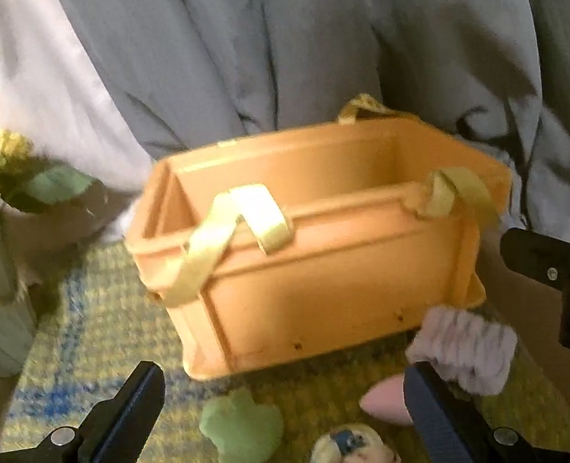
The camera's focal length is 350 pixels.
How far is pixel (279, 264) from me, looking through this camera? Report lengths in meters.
0.236 meters

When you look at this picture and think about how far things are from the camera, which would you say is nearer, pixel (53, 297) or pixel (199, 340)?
pixel (199, 340)

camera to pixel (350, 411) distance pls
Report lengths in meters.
0.233 meters

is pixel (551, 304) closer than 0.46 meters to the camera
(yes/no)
yes

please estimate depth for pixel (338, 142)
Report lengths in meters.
0.373 meters

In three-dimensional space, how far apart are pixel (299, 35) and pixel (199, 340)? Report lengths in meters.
0.310 meters

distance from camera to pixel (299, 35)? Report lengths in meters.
0.327 meters

